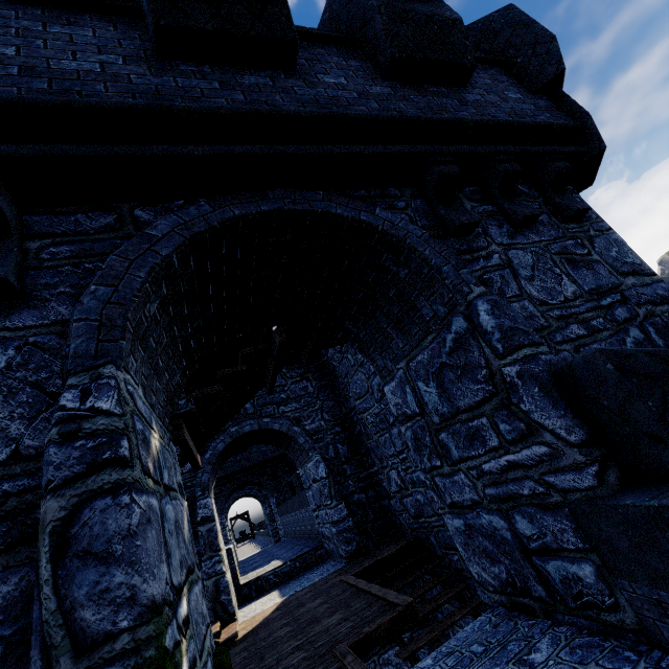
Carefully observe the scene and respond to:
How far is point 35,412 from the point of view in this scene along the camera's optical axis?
1.89m

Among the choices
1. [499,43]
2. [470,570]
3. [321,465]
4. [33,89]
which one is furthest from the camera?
[321,465]

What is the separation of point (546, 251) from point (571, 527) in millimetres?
2906

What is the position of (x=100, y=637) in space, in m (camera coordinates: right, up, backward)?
(-0.96, -1.25, -1.38)

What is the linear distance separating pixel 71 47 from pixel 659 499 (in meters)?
5.46

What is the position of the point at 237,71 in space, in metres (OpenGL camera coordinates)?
(-0.97, 2.63, -3.34)

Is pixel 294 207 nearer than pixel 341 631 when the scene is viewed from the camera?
Yes

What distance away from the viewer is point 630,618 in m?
2.38

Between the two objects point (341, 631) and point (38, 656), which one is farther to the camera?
point (341, 631)

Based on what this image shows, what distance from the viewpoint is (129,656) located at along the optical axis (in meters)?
1.37

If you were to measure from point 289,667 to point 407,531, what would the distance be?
5058mm

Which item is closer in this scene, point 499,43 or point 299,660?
point 299,660

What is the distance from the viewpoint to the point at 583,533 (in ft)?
8.40

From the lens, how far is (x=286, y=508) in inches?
628

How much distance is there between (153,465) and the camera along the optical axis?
2.26 metres

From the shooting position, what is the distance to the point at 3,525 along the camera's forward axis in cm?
163

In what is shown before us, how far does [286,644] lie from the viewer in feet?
17.1

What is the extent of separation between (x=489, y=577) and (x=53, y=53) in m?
6.47

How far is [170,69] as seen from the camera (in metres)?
3.07

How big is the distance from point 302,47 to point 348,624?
7.76 meters

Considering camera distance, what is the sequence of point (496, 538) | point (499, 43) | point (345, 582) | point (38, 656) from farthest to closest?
point (345, 582), point (499, 43), point (496, 538), point (38, 656)

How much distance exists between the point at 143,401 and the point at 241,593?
9874mm

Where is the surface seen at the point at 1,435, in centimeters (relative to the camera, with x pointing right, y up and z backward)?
(-179, -54, -180)
